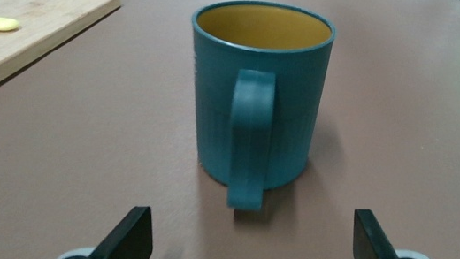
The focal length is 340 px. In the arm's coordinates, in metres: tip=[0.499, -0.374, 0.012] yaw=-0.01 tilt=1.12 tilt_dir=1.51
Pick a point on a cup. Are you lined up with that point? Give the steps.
Cup: pixel (262, 104)
Spot straight below the gripper: (251, 245)
Offset right in the image ≈ 0.000 m
Offset up in the image ≈ 0.018 m
Image right, in the arm's axes = (cos(yaw), sin(yaw)) = (cos(-0.01), sin(-0.01)) = (1.000, -0.010)
Image up, in the arm's axes = (-sin(yaw), cos(yaw)) = (0.010, 1.000)
Move = offset right · image right + offset up · image up = 0.000 · (1.000, -0.010) + 0.018 · (0.010, 1.000) = (0.000, 0.018) m
New position = tip + move = (0.499, -0.374) + (0.000, 0.018) = (0.499, -0.356) m
Length of the move = √(0.000² + 0.018²) = 0.018 m
Lined up (within 0.02 m)? 0.018 < 0.02, so yes
